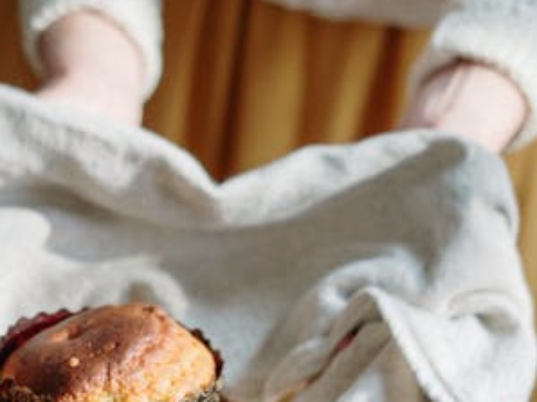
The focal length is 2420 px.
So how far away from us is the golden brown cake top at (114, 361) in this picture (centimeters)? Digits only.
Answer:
98.1
